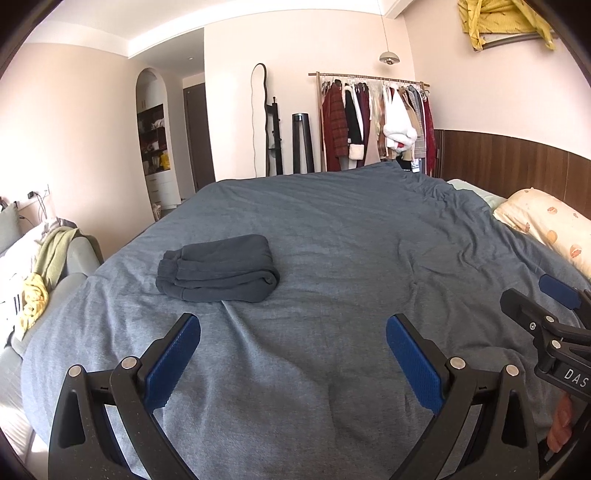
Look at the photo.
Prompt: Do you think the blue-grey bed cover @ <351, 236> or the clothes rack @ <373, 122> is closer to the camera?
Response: The blue-grey bed cover

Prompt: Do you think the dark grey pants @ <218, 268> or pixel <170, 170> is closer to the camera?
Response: The dark grey pants @ <218, 268>

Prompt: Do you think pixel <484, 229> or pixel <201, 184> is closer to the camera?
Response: Pixel <484, 229>

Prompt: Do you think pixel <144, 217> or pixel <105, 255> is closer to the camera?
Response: Pixel <105, 255>

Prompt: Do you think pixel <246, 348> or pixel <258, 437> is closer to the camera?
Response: Pixel <258, 437>

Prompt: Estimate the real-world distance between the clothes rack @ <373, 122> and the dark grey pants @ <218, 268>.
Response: ~160.7 centimetres

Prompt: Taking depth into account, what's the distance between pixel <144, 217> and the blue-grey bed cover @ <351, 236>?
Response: ~262.1 centimetres

